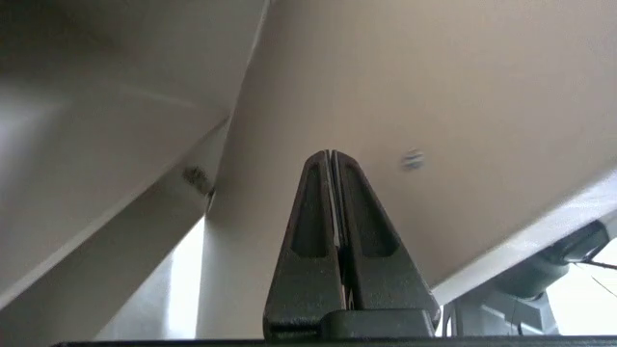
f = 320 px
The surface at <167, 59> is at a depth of 46.5cm.
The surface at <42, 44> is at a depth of 43.4cm.
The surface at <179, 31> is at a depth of 43.2cm.
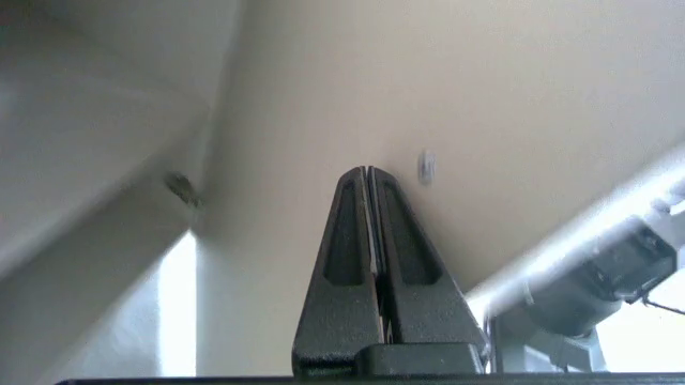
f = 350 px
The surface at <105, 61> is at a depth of 44.7cm.
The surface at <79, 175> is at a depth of 33.7cm.
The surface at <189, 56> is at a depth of 43.2cm.
